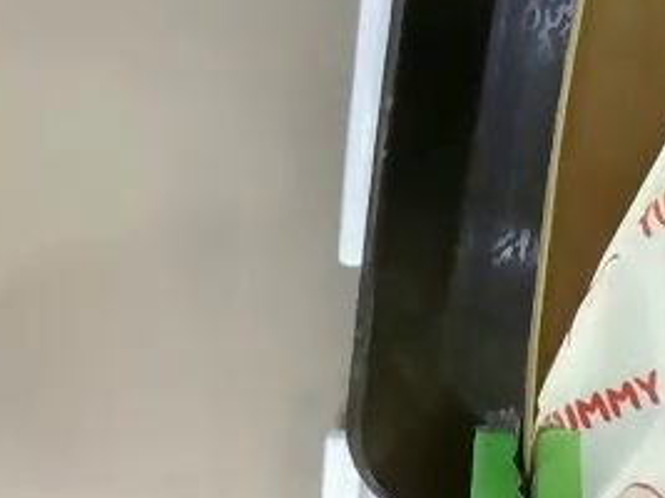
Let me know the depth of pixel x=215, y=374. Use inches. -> I'd say 19.8 in.
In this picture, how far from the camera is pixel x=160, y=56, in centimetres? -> Roughly 44.5 cm.
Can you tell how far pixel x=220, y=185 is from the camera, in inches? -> Around 18.2 in.
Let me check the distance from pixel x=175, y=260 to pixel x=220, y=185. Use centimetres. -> I'd say 5.2 cm.
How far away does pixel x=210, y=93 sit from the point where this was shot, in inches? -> Estimated at 17.6 in.
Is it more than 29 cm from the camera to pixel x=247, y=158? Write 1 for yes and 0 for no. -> 1
